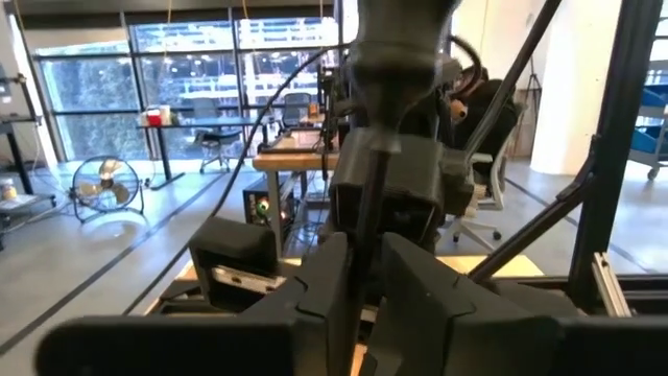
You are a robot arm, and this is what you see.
Measured point to point, the surface at (x=220, y=93) and the surface at (x=223, y=115) are 0.33 metres apart.
Between the surface at (x=134, y=77) and the surface at (x=143, y=91), the distance is 0.23 metres.
The distance of the surface at (x=121, y=179) from the surface at (x=509, y=248) is about 4.71 metres.
Between the surface at (x=509, y=248) and the surface at (x=121, y=179), the object deeper in the scene is the surface at (x=121, y=179).
Along the camera's viewing axis, the surface at (x=522, y=181) is 4.20 metres out.
